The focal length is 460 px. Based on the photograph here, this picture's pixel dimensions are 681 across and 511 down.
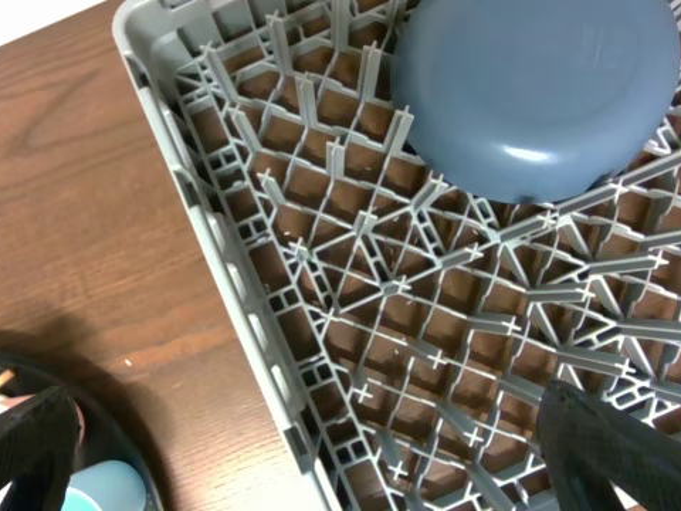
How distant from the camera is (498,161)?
0.326m

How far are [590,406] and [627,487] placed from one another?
14 mm

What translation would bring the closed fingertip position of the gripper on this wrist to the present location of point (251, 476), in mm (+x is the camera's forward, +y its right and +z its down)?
(292, -68, 153)

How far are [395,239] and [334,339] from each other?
0.100m

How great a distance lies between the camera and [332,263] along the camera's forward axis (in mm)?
394

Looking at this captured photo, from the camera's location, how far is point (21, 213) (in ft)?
1.335

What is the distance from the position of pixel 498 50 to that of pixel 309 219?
0.625ft

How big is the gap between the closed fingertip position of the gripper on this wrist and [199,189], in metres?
0.263

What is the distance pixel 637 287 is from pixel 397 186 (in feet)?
0.683

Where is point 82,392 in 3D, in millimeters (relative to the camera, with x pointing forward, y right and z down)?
(377, -221, 118)

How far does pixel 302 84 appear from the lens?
1.146 ft

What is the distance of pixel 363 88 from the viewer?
1.282 feet

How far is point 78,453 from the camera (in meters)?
0.379

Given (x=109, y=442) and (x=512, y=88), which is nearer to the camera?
(x=512, y=88)

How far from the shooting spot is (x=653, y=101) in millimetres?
323

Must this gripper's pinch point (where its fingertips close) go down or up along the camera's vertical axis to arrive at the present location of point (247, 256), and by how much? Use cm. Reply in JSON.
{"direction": "up", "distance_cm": 3.4}

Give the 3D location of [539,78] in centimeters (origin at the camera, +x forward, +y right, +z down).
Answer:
(31.8, 13.3, -11.9)

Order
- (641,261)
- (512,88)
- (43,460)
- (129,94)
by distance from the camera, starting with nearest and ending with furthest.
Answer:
(43,460), (512,88), (641,261), (129,94)

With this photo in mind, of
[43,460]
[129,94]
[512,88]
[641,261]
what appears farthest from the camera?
[129,94]

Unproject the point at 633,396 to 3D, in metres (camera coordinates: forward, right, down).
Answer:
(0.379, 0.229, 0.111)

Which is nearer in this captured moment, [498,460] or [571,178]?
[571,178]

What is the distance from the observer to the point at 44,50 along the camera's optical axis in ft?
1.387

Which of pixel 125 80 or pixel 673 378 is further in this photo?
pixel 125 80

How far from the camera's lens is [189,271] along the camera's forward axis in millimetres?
404

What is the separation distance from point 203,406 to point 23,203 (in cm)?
25.5

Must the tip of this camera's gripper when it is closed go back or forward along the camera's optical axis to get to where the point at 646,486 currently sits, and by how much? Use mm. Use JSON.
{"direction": "back", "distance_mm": 25}

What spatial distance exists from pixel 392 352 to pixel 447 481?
4.39 inches
